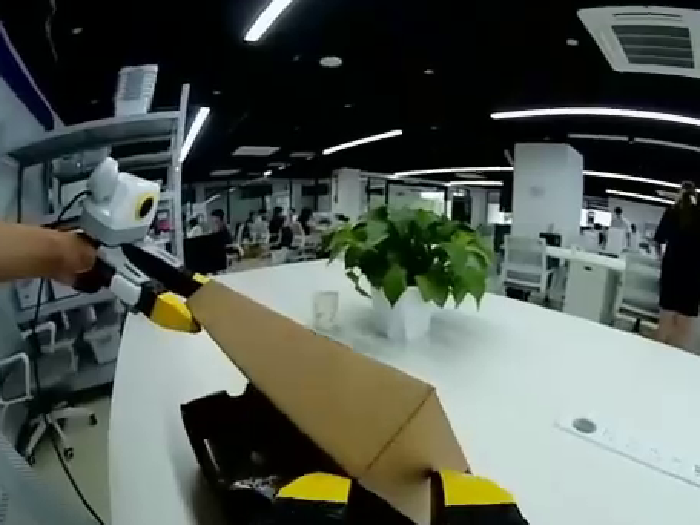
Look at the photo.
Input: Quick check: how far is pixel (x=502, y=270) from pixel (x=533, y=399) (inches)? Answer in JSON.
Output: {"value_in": 117.4}
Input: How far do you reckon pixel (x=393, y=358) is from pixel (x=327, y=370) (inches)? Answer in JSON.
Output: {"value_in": 20.6}
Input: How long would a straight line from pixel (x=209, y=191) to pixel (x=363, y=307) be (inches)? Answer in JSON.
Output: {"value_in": 234.1}
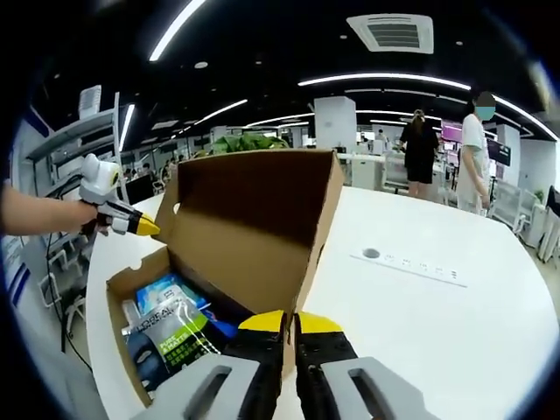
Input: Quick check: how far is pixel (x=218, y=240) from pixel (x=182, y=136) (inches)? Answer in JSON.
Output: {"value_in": 258.6}
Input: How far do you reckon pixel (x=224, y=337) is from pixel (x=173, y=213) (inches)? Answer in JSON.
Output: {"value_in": 9.6}
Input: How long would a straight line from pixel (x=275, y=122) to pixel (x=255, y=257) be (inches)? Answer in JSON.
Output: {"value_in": 241.4}
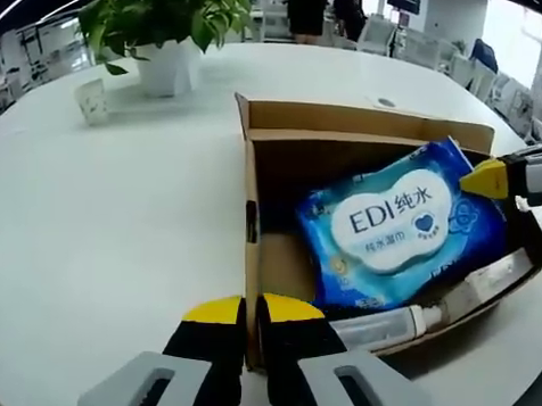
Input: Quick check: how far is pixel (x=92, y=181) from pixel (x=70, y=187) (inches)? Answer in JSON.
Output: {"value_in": 1.7}
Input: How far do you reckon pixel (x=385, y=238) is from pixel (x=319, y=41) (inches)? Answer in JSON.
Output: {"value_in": 117.7}
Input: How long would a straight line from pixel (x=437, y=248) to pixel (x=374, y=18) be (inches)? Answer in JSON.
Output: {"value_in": 105.6}
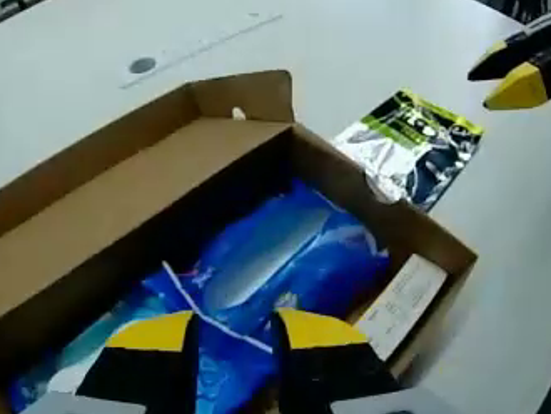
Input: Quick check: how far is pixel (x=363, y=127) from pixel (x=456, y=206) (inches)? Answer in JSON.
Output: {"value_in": 5.1}
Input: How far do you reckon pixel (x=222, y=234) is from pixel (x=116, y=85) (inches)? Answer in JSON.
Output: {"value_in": 12.3}
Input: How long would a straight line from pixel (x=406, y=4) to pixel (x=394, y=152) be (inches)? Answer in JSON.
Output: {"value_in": 16.6}
